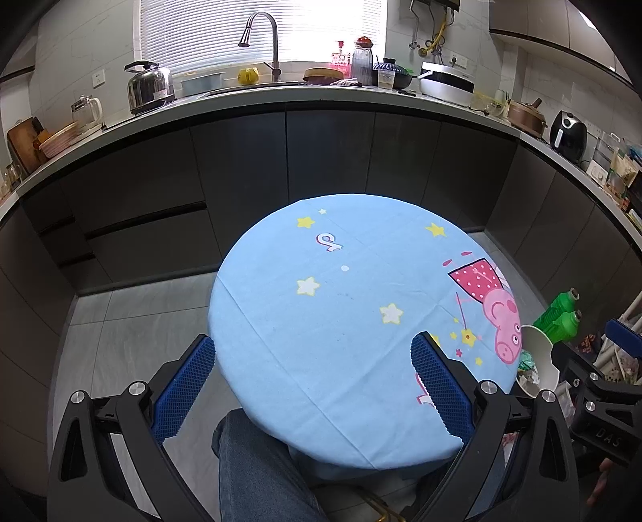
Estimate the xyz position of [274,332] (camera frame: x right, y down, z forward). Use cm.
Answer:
(-5.7, 8.7, 33.2)

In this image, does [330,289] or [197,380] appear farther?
[330,289]

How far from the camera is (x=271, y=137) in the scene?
775 millimetres

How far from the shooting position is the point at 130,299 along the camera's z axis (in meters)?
1.019

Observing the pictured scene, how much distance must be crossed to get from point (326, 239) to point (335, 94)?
0.600m

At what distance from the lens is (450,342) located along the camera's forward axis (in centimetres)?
31.8

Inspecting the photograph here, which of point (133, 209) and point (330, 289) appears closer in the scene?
point (330, 289)

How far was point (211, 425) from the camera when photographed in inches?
27.00

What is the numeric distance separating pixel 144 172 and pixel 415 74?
148.8cm

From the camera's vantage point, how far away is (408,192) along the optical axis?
109.5cm

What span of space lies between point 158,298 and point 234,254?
883 mm

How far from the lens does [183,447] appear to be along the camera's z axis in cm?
60.8

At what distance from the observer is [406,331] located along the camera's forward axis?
0.336m

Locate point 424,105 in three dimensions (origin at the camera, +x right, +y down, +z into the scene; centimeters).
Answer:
(44.9, -67.2, 77.2)

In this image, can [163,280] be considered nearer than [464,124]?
No

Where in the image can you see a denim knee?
[257,473]

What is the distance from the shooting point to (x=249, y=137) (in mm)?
754

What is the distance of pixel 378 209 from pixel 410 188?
662 mm
